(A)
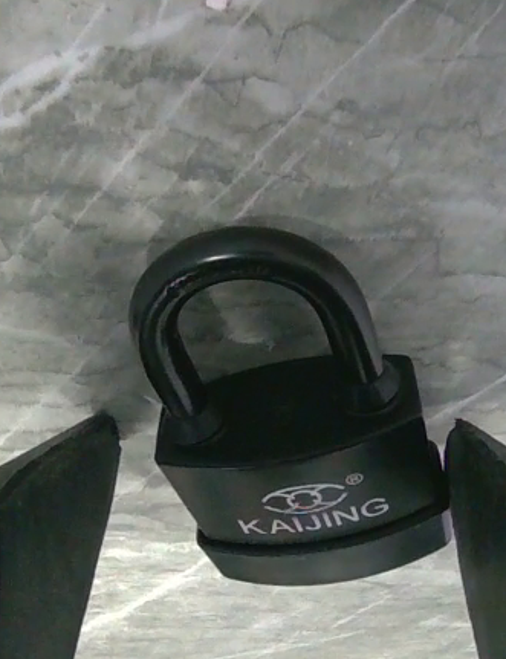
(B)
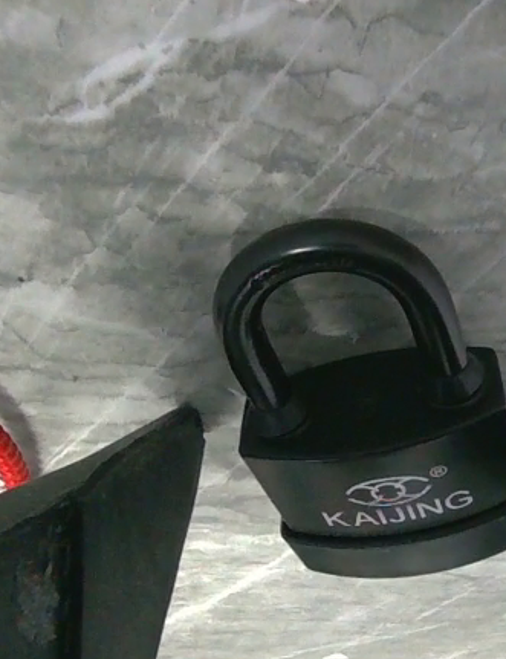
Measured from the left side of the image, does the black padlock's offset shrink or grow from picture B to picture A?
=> Shrink
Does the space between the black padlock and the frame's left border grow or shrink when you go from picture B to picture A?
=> Shrink
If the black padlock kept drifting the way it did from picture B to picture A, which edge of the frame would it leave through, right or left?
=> Left
